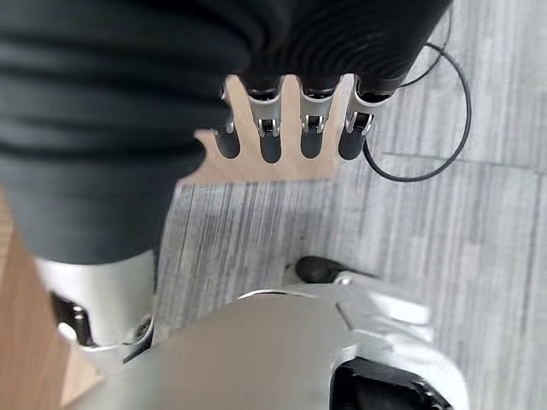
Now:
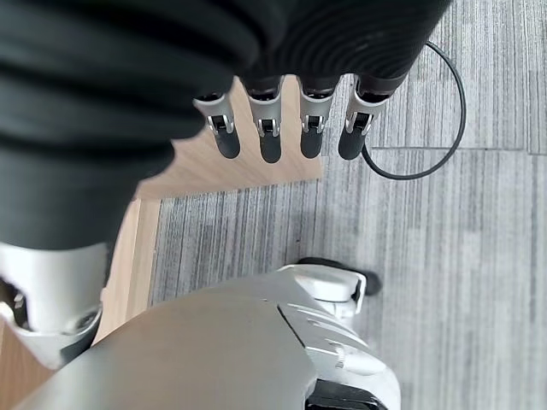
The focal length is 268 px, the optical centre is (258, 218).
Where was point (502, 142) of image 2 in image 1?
[510, 158]
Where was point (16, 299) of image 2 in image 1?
moved
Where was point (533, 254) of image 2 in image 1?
[529, 270]
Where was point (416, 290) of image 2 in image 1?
[413, 296]
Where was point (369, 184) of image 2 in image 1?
[377, 189]
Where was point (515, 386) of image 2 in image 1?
[500, 396]
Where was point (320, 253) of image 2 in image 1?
[322, 252]
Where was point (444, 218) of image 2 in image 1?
[447, 228]
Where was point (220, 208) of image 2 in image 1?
[227, 200]
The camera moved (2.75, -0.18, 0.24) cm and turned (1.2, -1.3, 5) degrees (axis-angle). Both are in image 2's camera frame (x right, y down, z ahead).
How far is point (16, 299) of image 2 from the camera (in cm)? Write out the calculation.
Same point in image 1: it moved, so can't triangulate
Depth ≈ 7.8 cm
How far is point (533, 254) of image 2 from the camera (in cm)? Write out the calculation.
Same point in image 1: (529, 270)
Lens distortion: small
Corrected for the turn = (529, 270) rotated by (-1.2, 1.3, -5) degrees = (546, 252)
Parallax in x = 546 - 533 = 13 px
Pixels from centre = 546 - 258 = 288 px
Depth = (focal length · move right - pixels from centre · move ahead) / parallax = (268 · 2.75 - 288 · 0.24) / 13 = (737 - 69.12) / 13 = 667.88 / 13 = 51.4 cm
